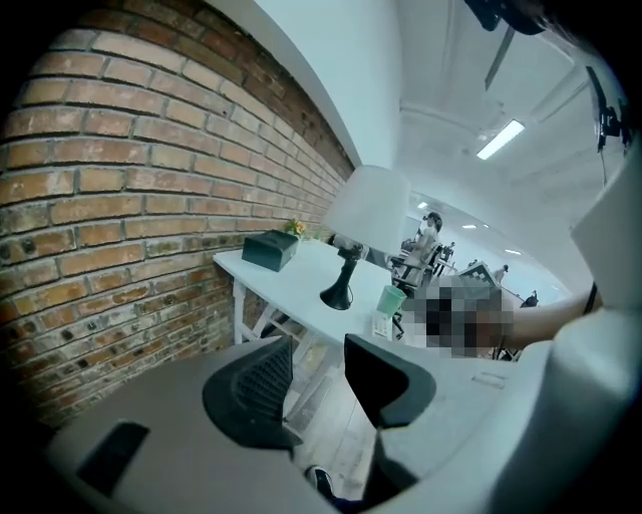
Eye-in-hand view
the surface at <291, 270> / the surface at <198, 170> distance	43.6 centimeters.
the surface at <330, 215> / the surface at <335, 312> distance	25.3 centimeters.
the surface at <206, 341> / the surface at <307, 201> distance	92.1 centimeters.
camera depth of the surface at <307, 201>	88.3 centimeters.
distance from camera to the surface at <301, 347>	44.9 centimeters.
